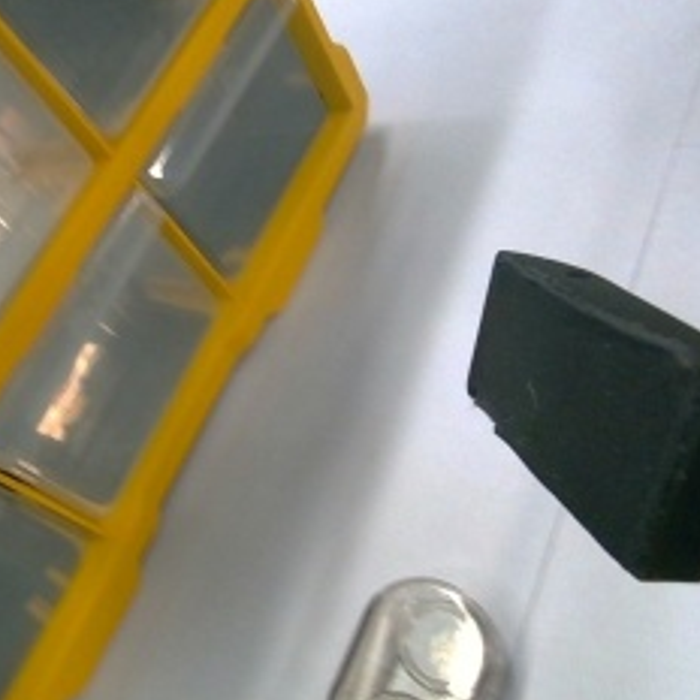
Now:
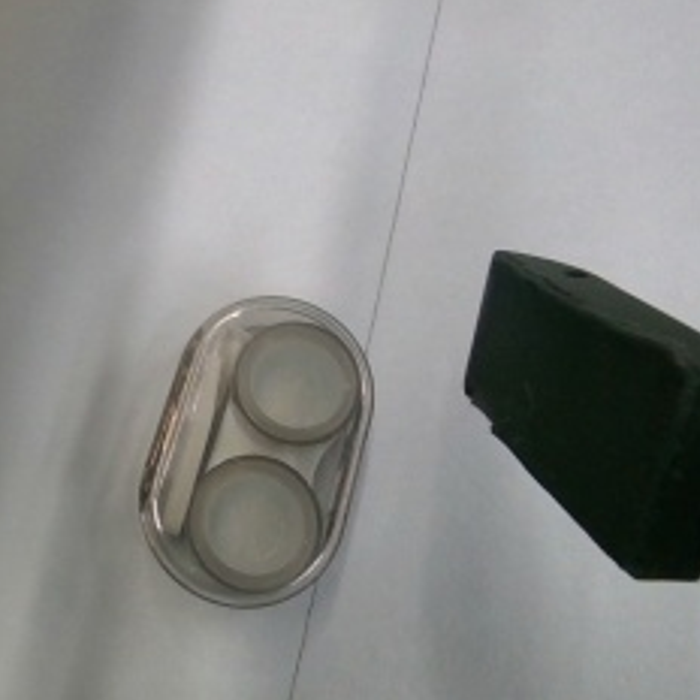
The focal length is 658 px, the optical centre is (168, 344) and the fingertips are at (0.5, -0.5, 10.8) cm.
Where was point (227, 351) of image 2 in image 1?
[396, 619]
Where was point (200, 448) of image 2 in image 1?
[377, 680]
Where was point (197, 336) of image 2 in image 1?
[374, 603]
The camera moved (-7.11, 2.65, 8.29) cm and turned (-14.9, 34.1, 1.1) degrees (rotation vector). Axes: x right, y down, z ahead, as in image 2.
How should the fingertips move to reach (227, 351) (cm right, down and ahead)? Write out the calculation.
Same point in image 1: (396, 619)
Lens distortion: small
Without the rotation = (396, 619) rotated by (14.9, -34.1, -1.1) degrees = (-9, 426)
Parallax in x = -9 - 227 = -236 px
Pixels from centre = -9 - 168 = -177 px
Depth = (focal length * move right - pixels from centre * move ahead) / parallax = (658 * (-7.11) - (-177) * 8.29) / (-236) = (-4678.38 - (-1467.33)) / (-236) = -3211.05 / (-236) = 13.6 cm
Right of the camera = (x - centre x) * depth / focal length = (227 - 168) * 13.6 / 658 = 1.2 cm
Down from the camera = (y - centre y) * depth / focal length = (351 - 344) * 13.6 / 658 = 0.1 cm
From the fingertips = (right, down, depth) - fingertips = (1.2, 0.1, 13.6) - (0.5, -0.5, 10.8) = (0.7, 0.6, 2.8) cm
Would closing now pinch that exact spot? no
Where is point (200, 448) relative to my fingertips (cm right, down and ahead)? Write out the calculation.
Same point in image 1: (377, 680)
Lens distortion: small
Without the rotation = (377, 680) rotated by (14.9, -34.1, -1.1) degrees = (-25, 481)
Parallax in x = -25 - 200 = -225 px
Pixels from centre = -25 - 168 = -193 px
Depth = (focal length * move right - pixels from centre * move ahead) / parallax = (658 * (-7.11) - (-193) * 8.29) / (-225) = (-4678.38 - (-1599.97)) / (-225) = -3078.41 / (-225) = 13.7 cm
Right of the camera = (x - centre x) * depth / focal length = (200 - 168) * 13.7 / 658 = 0.7 cm
Down from the camera = (y - centre y) * depth / focal length = (448 - 344) * 13.7 / 658 = 2.2 cm
From the fingertips = (right, down, depth) - fingertips = (0.7, 2.2, 13.7) - (0.5, -0.5, 10.8) = (0.2, 2.7, 2.9) cm
Would closing now pinch that exact spot? no
